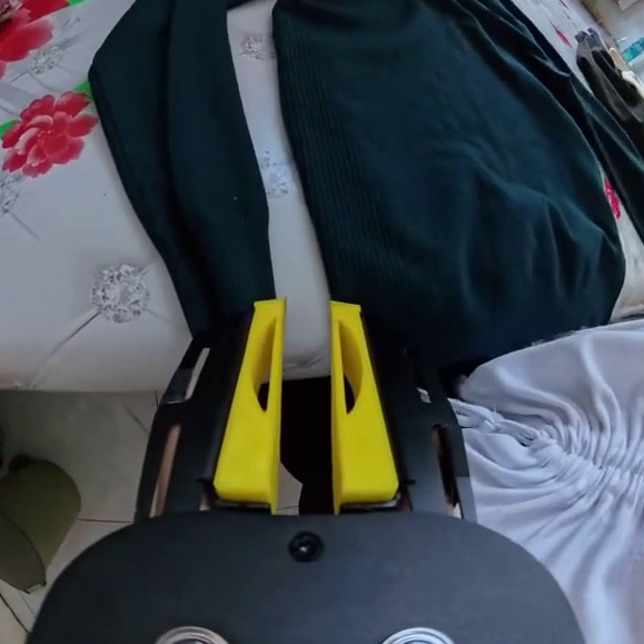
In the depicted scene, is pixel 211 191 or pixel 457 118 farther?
pixel 457 118

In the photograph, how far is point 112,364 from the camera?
0.593ft

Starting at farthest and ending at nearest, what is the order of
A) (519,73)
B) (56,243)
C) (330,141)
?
(519,73)
(330,141)
(56,243)

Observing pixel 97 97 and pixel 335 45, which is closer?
pixel 97 97

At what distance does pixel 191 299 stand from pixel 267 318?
9.5 centimetres

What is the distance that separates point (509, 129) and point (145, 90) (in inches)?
15.67

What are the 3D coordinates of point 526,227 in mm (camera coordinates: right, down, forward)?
(221, -99, 286)

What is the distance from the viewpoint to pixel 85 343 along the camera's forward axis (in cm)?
17.0

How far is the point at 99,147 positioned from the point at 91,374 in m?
0.164

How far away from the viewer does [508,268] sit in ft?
0.882

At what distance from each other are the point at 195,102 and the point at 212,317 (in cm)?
15.9

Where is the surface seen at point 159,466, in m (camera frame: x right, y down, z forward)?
(-0.038, 0.035, 0.065)

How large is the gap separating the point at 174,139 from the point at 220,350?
0.547ft

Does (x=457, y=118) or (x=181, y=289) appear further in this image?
(x=457, y=118)

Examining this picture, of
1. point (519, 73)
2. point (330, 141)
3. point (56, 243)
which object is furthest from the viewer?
point (519, 73)

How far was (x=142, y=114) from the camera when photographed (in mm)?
175

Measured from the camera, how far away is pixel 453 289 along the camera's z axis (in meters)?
0.242

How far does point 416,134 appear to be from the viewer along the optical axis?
9.79 inches

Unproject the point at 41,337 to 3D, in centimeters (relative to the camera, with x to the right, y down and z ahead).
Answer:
(-18.7, 1.3, 15.8)

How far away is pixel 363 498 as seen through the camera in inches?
2.51

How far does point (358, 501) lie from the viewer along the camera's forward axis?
0.210 feet

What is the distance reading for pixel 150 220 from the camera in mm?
175

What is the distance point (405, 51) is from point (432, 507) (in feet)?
1.282
